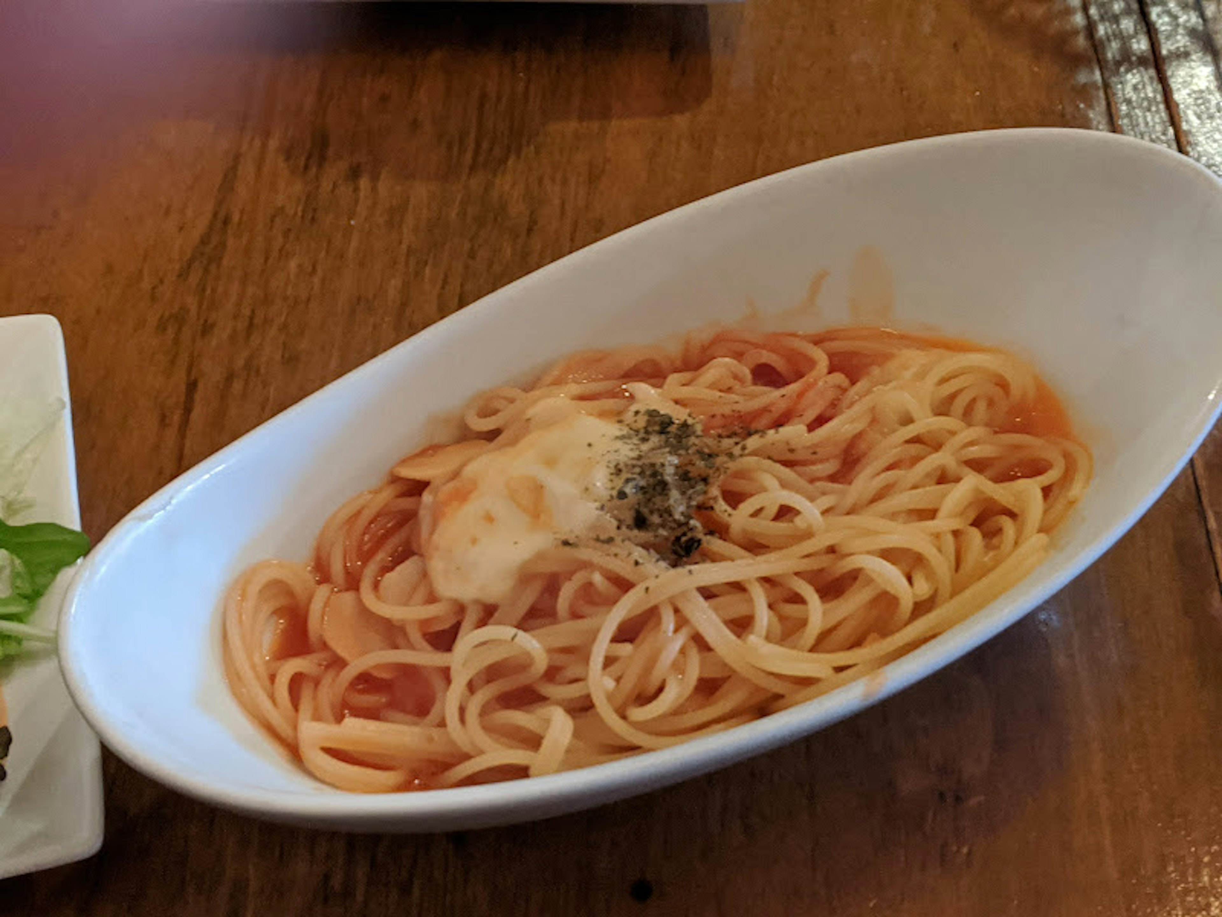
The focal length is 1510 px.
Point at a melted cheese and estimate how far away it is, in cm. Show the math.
Location: (519, 506)
Endpoints: (431, 580), (617, 426)
Apparent size = sqrt((617 - 431)^2 + (580 - 426)^2) = 241 px
Actual size ≈ 5.2 cm
Distance = focal length * actual size / apparent size = 1510 * 5.2 / 241 = 32.6 cm
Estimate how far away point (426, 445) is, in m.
0.346
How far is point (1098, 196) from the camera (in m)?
0.347
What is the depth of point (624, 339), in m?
0.361
